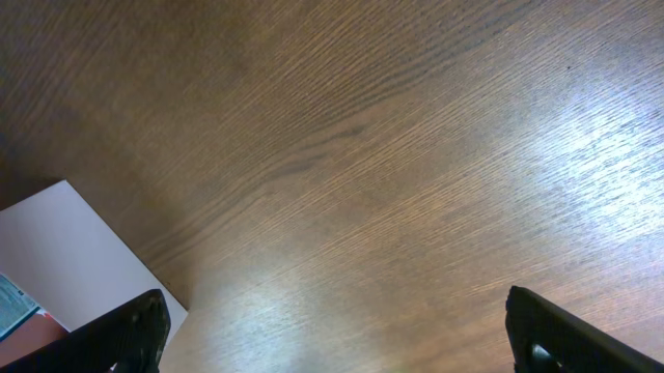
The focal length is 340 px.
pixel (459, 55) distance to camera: 22.3 cm
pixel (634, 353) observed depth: 6.0 cm
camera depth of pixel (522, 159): 24.8 cm
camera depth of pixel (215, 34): 24.1 cm
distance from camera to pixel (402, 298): 32.7 cm
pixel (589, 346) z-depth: 6.5 cm
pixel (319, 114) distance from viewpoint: 25.6 cm
